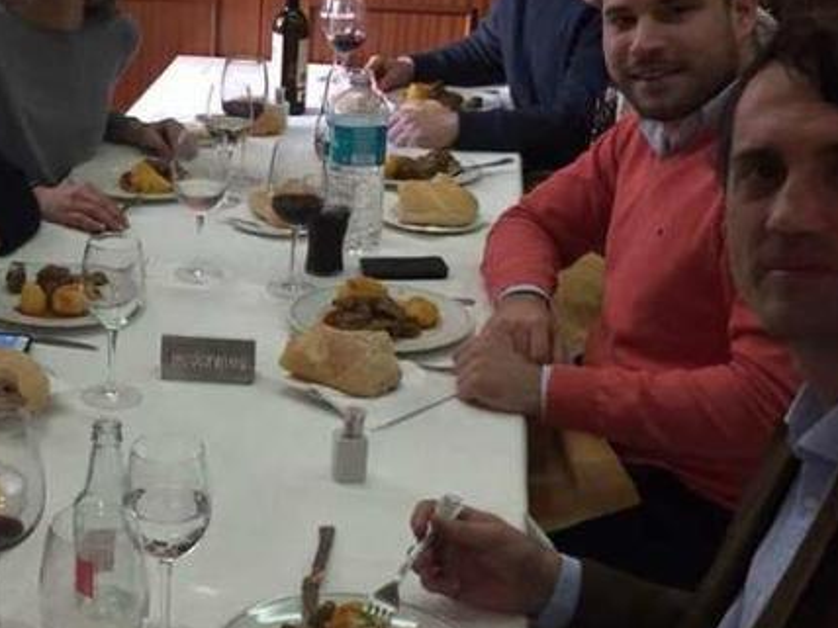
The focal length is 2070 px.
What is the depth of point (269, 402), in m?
2.440
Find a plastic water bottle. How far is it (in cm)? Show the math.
Pixel: (357, 161)
Endpoints: (357, 69), (357, 263)
Apparent span = 263 − 69 = 194 px
Real span ≈ 29.1 cm
Distance from the camera = focal length × real span / apparent span = 2070 × 29.1 / 194 = 310.5 cm
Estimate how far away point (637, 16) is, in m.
2.806
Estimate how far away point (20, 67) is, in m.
3.727
